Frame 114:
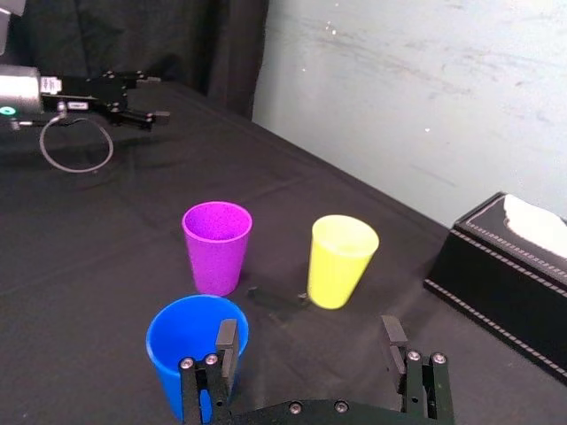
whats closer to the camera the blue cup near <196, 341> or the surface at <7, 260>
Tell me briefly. The blue cup near <196, 341>, it seems.
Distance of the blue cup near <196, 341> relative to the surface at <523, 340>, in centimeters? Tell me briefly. Around 31.1 cm, point to point.
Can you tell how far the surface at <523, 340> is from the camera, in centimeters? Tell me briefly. Looks like 33.9 cm.
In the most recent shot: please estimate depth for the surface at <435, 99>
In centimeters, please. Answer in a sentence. It's roughly 72.4 cm from the lens.
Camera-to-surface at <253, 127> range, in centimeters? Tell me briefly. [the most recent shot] Somewhere near 75.0 cm.
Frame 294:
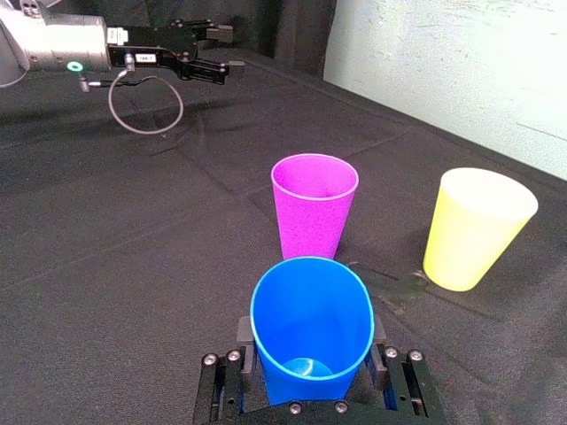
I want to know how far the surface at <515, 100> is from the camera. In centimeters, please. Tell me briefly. Roughly 65.7 cm from the viewpoint.
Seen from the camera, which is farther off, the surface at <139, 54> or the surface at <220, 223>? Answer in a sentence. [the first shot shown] The surface at <139, 54> sits farther back.
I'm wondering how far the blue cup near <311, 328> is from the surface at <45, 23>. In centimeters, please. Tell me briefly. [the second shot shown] Somewhere around 39.4 cm.
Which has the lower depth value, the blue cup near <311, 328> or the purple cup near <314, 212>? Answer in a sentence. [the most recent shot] The blue cup is nearer.
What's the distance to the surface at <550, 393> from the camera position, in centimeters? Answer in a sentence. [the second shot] It's about 21.6 cm away.
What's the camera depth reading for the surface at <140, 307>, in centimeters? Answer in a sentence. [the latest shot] Its depth is about 25.8 cm.
